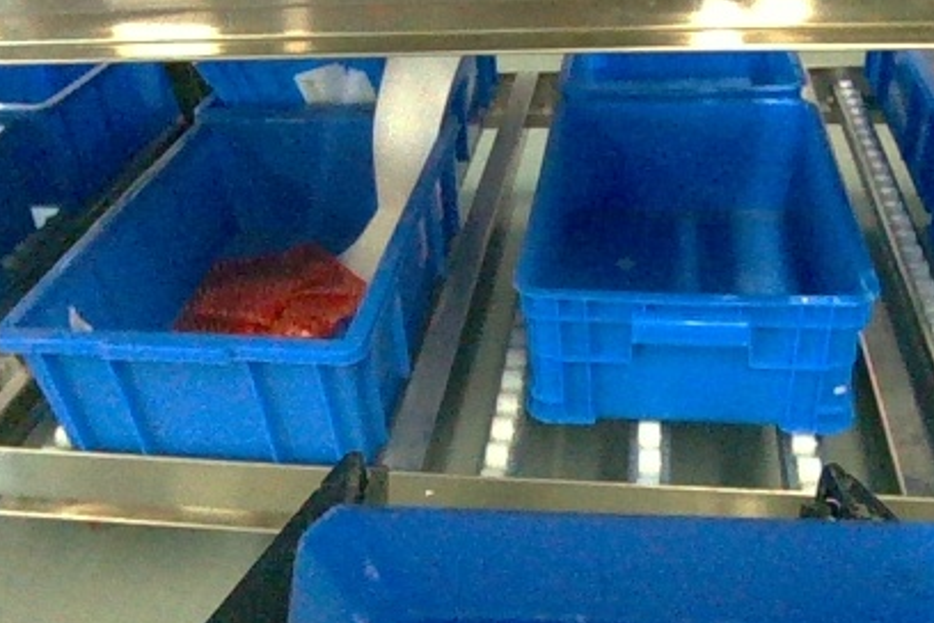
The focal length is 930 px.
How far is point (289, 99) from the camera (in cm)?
126.1
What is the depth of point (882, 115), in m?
1.46
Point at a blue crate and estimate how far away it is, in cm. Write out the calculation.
Pixel: (658, 324)
Edges: (520, 262), (871, 267)
Span in the image = sqrt((871 - 520)**2 + (267 - 262)**2) = 351 px
True span ~ 31.7 cm
Distance from the camera = focal length * true span / span in the image = 930 * 31.7 / 351 = 84.0 cm
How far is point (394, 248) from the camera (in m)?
0.91
